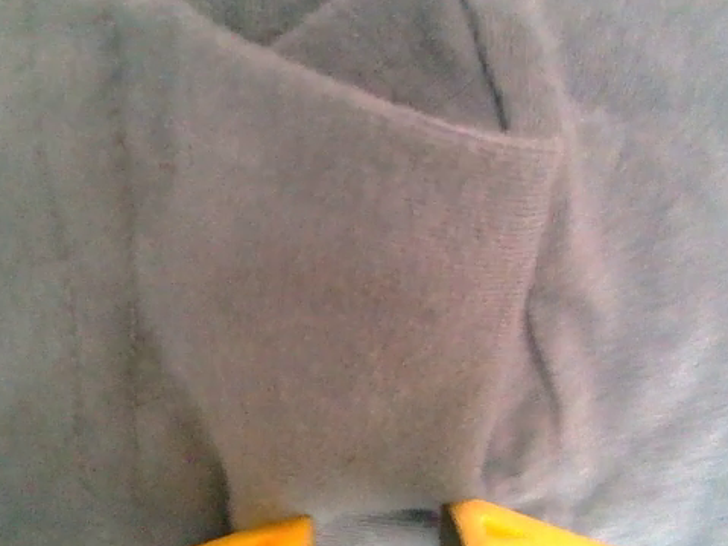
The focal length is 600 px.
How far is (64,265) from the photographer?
80 millimetres

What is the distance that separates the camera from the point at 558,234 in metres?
0.102

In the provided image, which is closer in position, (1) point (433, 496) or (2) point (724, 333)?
(1) point (433, 496)

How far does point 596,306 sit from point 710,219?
27mm

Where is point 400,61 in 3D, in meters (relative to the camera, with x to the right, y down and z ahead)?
(0.005, -0.030, 0.086)

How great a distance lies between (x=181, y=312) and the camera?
0.270 feet

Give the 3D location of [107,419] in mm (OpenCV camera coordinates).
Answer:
(-36, 21, 83)

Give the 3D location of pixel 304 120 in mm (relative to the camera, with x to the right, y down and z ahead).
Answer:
(-8, -20, 80)

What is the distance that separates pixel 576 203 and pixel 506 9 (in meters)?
0.033

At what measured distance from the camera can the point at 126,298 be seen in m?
0.082

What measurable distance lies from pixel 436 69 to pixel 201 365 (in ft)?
0.177

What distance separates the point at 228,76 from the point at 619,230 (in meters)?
0.069

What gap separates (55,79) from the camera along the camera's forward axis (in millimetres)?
77

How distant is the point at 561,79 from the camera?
0.317ft

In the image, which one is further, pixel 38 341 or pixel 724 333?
pixel 724 333

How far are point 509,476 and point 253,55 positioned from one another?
79mm

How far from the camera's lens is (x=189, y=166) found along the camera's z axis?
0.080m

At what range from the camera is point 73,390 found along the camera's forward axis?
82mm

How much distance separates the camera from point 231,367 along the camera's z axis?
3.28 inches

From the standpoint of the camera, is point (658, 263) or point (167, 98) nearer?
point (167, 98)

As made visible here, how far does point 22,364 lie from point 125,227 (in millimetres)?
23
